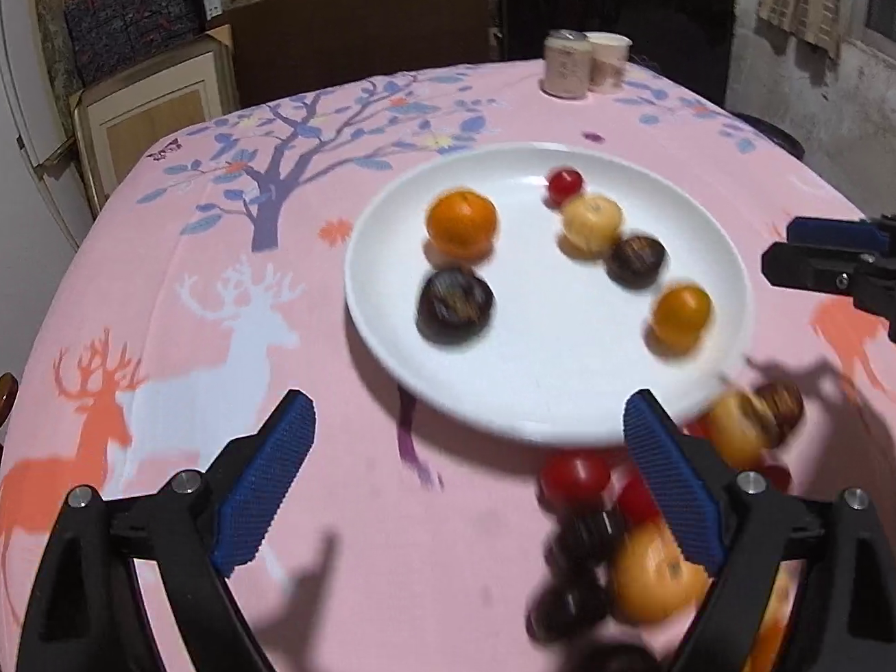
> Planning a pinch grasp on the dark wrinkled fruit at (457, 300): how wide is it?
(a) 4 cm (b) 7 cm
(a)
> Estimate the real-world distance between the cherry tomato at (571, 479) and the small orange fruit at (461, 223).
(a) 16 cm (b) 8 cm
(a)
